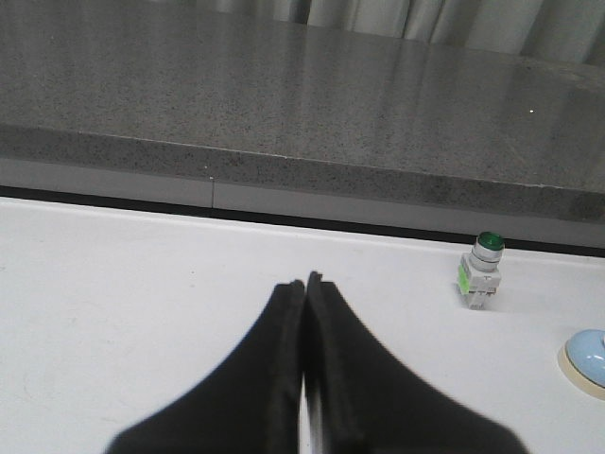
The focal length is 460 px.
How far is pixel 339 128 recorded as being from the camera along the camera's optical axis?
0.59 meters

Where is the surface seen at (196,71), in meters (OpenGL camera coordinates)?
(-0.160, 0.200, -0.693)

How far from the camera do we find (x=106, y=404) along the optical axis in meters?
0.35

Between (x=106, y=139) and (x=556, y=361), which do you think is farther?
(x=106, y=139)

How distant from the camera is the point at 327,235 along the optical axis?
1.844ft

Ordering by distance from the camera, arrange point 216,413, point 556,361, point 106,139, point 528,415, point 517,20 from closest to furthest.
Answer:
point 216,413, point 528,415, point 556,361, point 106,139, point 517,20

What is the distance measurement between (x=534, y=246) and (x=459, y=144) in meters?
0.16

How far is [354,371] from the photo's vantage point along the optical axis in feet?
0.25

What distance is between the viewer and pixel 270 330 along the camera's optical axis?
94mm

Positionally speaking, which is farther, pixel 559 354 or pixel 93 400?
pixel 559 354

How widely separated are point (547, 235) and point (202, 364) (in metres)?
0.43

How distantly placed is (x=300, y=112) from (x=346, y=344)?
0.55m

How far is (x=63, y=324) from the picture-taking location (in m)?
0.41

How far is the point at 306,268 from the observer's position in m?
0.51

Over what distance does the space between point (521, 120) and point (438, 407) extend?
2.358ft

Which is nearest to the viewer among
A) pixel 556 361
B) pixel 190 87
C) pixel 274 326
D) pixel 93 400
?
pixel 274 326

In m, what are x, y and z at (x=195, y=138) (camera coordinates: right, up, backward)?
(-0.120, 0.075, -0.515)

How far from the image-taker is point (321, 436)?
7.6 cm

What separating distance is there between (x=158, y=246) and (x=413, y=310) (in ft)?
0.92

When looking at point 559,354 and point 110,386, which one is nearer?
point 110,386

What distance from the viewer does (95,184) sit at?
54.5cm

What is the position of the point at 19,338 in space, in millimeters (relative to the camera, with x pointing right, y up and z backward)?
(-236, -110, -389)

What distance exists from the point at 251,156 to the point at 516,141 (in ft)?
1.19
